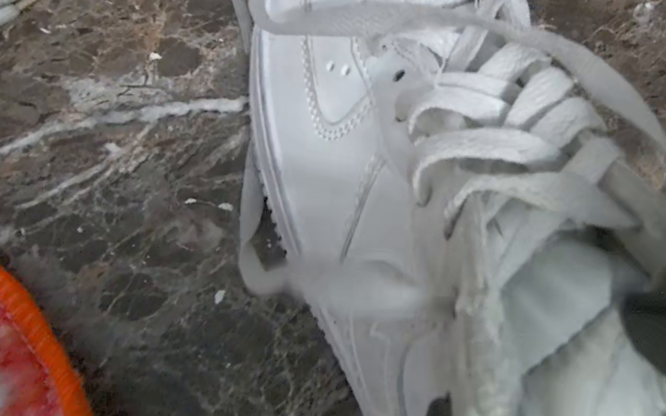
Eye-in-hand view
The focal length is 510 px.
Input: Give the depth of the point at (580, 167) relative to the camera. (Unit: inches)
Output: The camera is 3.8 in from the point at (580, 167).
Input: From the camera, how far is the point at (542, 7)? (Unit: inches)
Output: 8.6 in or so.
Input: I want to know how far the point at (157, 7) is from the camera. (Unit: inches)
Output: Depth: 8.7 in.
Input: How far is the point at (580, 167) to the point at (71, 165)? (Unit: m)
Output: Close to 0.179 m.
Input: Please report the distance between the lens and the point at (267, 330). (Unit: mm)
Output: Approximately 193 mm.
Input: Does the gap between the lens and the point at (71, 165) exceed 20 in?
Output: No.
